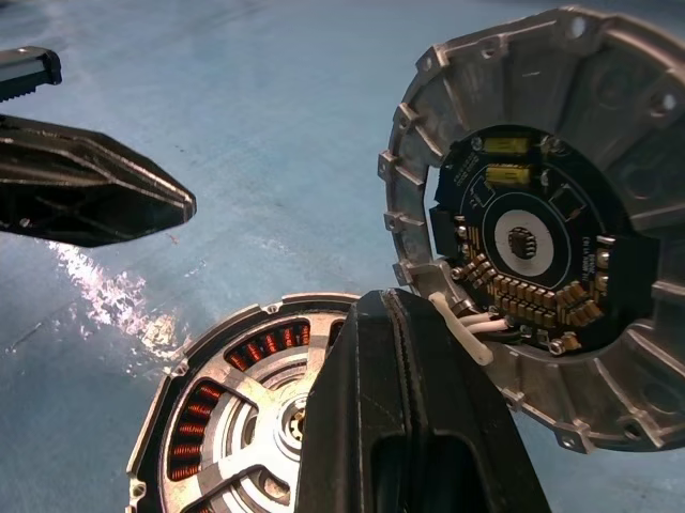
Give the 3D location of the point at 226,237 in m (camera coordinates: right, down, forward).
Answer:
(-0.058, -0.009, 0.221)

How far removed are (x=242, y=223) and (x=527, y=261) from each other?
0.526ft

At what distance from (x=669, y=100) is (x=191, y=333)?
17.4 cm

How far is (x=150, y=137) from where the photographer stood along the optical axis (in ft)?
0.966

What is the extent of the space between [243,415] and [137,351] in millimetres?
77

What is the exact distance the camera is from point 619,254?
81 mm

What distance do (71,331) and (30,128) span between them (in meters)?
0.106

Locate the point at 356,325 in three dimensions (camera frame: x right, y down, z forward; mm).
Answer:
(4, 13, 79)

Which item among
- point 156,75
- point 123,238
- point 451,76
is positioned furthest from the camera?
point 156,75

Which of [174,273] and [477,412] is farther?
[174,273]

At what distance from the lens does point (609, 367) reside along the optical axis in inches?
3.31

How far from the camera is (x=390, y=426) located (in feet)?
0.197

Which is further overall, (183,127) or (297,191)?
(183,127)

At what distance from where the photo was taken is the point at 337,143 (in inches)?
10.79

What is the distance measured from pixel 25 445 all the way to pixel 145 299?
70 mm

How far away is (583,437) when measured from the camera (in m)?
0.087

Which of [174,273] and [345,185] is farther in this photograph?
[345,185]

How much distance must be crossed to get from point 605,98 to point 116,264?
214 millimetres

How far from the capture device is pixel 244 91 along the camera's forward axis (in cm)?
33.2

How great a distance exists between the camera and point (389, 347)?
0.074 metres

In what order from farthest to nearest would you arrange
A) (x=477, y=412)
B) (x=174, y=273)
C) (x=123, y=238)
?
(x=174, y=273) → (x=123, y=238) → (x=477, y=412)

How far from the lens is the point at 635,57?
0.064 meters

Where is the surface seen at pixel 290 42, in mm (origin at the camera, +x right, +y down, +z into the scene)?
(-44, -200, 396)
